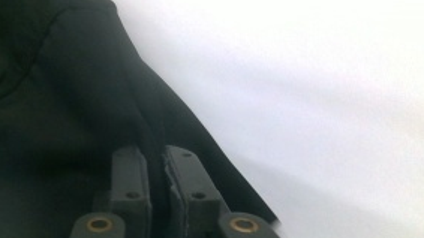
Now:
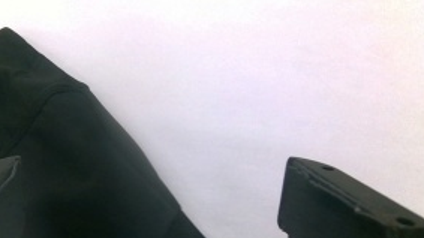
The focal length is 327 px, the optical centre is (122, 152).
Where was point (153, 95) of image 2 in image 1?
[190, 19]
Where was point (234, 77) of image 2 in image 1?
[290, 3]
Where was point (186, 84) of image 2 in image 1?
[231, 9]
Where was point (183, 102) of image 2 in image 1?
[225, 31]
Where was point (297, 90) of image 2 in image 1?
[366, 25]
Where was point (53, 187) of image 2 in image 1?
[69, 119]
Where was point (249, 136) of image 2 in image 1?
[298, 78]
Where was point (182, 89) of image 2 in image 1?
[225, 14]
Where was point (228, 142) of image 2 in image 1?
[273, 84]
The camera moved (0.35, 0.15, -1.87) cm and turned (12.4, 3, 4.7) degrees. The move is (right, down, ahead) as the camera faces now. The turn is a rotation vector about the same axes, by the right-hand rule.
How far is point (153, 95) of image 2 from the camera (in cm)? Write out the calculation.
In image 1: (190, 19)
Lens distortion: small
Without the rotation = (190, 19) rotated by (-12.4, -3, -4.7) degrees = (161, 93)
Disparity in x = 161 − 153 = 8 px, too small to triangulate
Depth ≈ 21.9 cm
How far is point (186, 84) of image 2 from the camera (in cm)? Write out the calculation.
In image 1: (231, 9)
Lens distortion: small
Without the rotation = (231, 9) rotated by (-12.4, -3, -4.7) degrees = (197, 82)
Disparity in x = 197 − 186 = 11 px
Pixels from centre = 197 − 122 = 75 px
Depth = (focal length × move right − pixels from centre × move ahead) / disparity = (327 × 0.35 − 75 × (-1.87)) / 11 = (114.45 − (-140.25)) / 11 = 254.7 / 11 = 23.2 cm
